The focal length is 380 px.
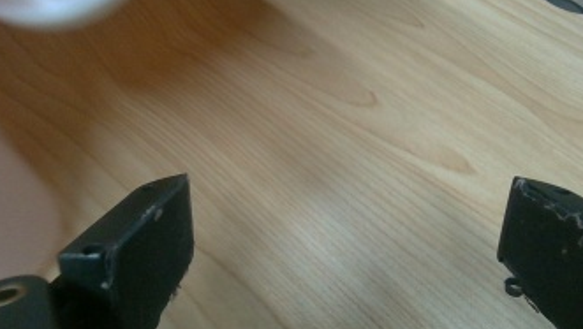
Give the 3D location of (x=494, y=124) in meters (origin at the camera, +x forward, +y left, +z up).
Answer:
(0.167, -0.090, 0.018)

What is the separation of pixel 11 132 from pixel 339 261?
13.2 centimetres

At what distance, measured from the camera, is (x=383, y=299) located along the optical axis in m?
0.122

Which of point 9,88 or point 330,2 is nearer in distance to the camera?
point 9,88

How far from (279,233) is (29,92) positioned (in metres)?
0.119

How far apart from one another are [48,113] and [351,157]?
121mm

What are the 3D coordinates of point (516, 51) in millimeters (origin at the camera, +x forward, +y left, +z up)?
(195, -117, 58)

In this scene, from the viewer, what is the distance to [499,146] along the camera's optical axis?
0.160m

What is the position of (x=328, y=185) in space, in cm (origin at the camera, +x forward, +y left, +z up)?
(14.4, -1.4, -0.8)

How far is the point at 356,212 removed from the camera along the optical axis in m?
0.139

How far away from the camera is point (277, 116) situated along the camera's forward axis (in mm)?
161

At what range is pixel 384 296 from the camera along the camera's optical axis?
0.123 metres

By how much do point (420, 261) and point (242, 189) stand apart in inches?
2.68

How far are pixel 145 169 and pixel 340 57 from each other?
0.335ft

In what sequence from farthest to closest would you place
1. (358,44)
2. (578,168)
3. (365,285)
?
(358,44) > (578,168) > (365,285)

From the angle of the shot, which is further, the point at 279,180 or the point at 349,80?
the point at 349,80

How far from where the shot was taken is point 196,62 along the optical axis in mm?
175

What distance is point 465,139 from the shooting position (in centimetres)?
16.1

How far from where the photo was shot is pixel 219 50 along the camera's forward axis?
0.181 metres

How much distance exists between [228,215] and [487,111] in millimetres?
124

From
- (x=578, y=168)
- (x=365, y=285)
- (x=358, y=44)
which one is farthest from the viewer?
(x=358, y=44)

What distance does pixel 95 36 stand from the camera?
0.181 meters

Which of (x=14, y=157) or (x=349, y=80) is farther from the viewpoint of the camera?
(x=349, y=80)
